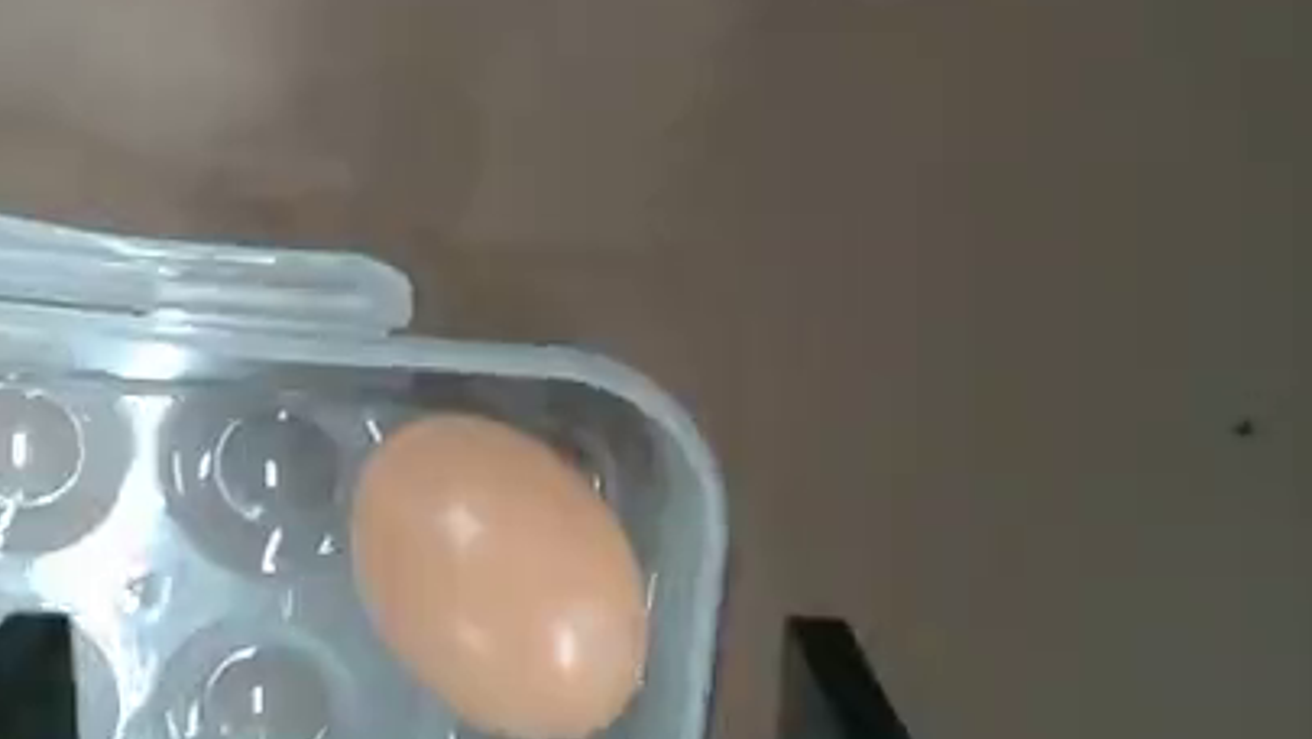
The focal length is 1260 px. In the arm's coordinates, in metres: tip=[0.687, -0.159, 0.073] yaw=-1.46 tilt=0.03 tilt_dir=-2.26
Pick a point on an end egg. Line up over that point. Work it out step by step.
End egg: at (497, 575)
Where the gripper would land: (446, 524)
Gap right in the picture ~ 0.008 m
Gap up in the picture ~ -0.008 m
Picture right, in the arm's axes = (cos(yaw), sin(yaw)) = (cos(-1.46), sin(-1.46)) = (0.111, -0.994)
Picture up, in the arm's axes = (-sin(yaw), cos(yaw)) = (0.994, 0.111)
Move = gap right * picture right + gap up * picture up = 0.008 * (0.111, -0.994) + (-0.008) * (0.994, 0.111) = (-0.007, -0.009) m
Goal = tip + move = (0.687, -0.159) + (-0.007, -0.009) = (0.680, -0.168) m
Distance to move = sqrt((-0.007)**2 + (-0.009)**2) = 0.011 m
Lined up already (within 0.02 m)? 0.011 < 0.02, so yes
